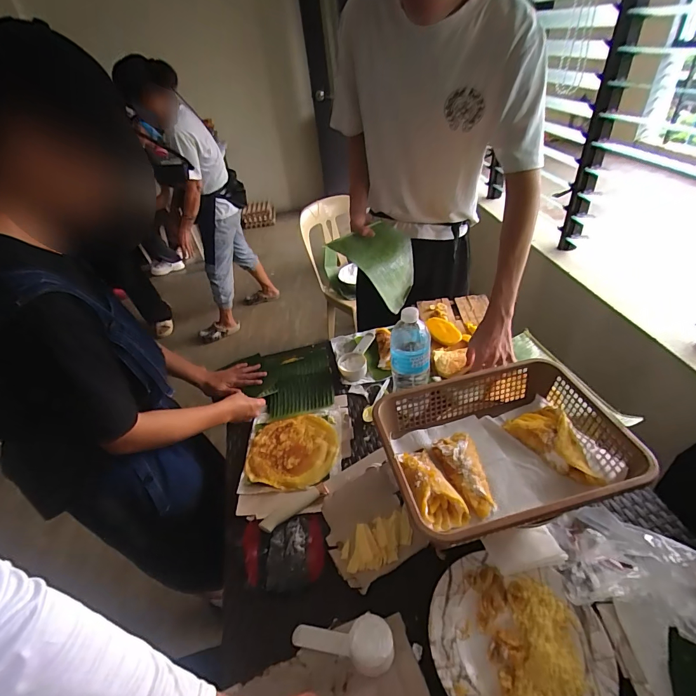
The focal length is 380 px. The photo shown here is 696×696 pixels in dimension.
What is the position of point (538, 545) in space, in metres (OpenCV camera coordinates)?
(0.294, 0.304, 0.591)

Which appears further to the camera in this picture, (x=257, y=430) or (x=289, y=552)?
(x=257, y=430)

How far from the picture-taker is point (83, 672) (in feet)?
1.034

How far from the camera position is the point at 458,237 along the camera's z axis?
3.618 feet

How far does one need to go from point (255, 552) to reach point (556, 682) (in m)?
0.454

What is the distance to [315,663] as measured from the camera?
528 millimetres

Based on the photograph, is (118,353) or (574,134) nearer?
(118,353)

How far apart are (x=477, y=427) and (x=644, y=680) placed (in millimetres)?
377

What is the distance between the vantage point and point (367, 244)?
1004 millimetres

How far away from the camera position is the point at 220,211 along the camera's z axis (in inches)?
84.09

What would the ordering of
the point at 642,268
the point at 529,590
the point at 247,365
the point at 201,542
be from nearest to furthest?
1. the point at 529,590
2. the point at 201,542
3. the point at 247,365
4. the point at 642,268

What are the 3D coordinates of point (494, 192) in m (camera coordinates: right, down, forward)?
(0.819, -0.872, 2.143)

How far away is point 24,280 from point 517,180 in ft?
2.764

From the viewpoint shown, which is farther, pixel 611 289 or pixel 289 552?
pixel 611 289

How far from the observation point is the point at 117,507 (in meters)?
0.686

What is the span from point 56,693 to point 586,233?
1.928m

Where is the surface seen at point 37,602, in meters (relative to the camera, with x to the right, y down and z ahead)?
(-0.252, 0.207, 0.311)

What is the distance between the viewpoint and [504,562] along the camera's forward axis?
0.581 meters

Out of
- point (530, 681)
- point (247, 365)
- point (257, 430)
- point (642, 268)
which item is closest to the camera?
point (530, 681)

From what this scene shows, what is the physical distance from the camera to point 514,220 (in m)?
0.772

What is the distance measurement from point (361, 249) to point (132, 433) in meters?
0.659

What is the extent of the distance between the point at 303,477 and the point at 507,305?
21.28 inches

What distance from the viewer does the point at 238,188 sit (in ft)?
7.118
